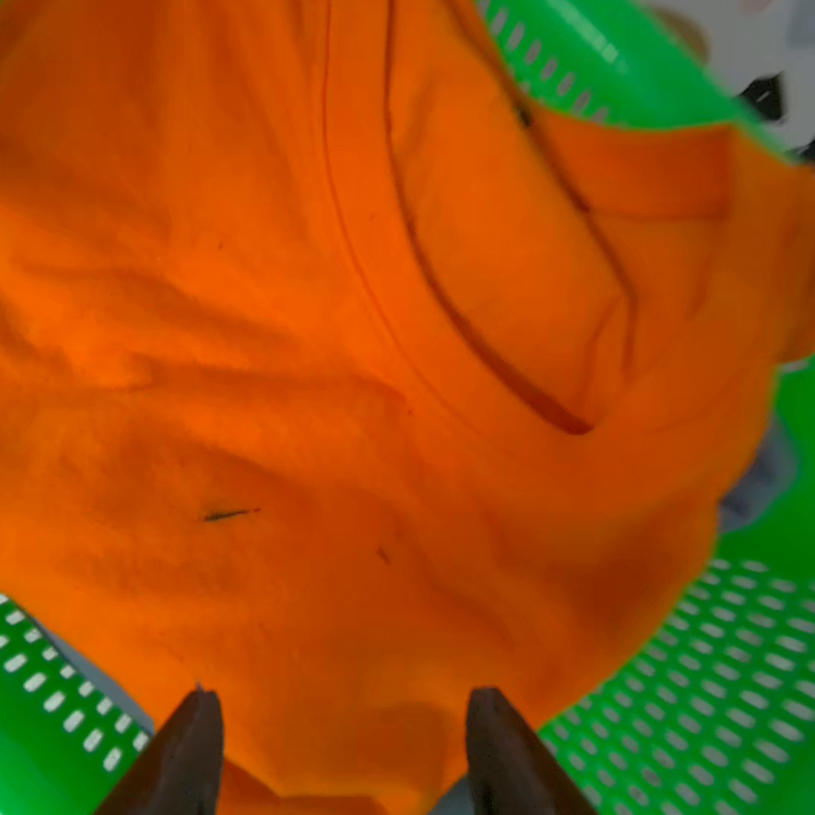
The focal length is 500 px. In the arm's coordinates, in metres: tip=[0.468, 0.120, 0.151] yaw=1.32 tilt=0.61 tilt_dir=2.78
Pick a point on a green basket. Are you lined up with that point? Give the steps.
Green basket: at (745, 750)
Going straight down, the gripper lands at: (338, 651)
Gap right in the image ≈ 0.125 m
Gap up in the image ≈ -0.031 m
Image right, in the arm's axes = (cos(yaw), sin(yaw)) = (cos(1.32), sin(1.32)) = (0.248, 0.969)
Image up, in the arm's axes = (-sin(yaw), cos(yaw)) = (-0.969, 0.248)
Move = gap right × image right + gap up × image up = 0.125 × (0.248, 0.969) + (-0.031) × (-0.969, 0.248) = (0.061, 0.113) m
Goal = tip + move = (0.468, 0.120) + (0.061, 0.113) = (0.529, 0.233) m
Distance to move = √(0.061² + 0.113²) = 0.128 m
Lined up (within 0.02 m)? 0.128 ≥ 0.02, so no
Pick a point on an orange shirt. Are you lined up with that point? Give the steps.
Orange shirt: at (305, 364)
Going straight down, the gripper lands at: (338, 651)
Gap right in the image ≈ -0.010 m
Gap up in the image ≈ 0.078 m
Image right, in the arm's axes = (cos(yaw), sin(yaw)) = (cos(1.32), sin(1.32)) = (0.248, 0.969)
Image up, in the arm's axes = (-sin(yaw), cos(yaw)) = (-0.969, 0.248)
Move = gap right × image right + gap up × image up = -0.010 × (0.248, 0.969) + 0.078 × (-0.969, 0.248) = (-0.078, 0.010) m
Goal = tip + move = (0.468, 0.120) + (-0.078, 0.010) = (0.390, 0.130) m
Distance to move = √((-0.078)² + 0.010²) = 0.079 m
Lined up (within 0.02 m)? 0.079 ≥ 0.02, so no
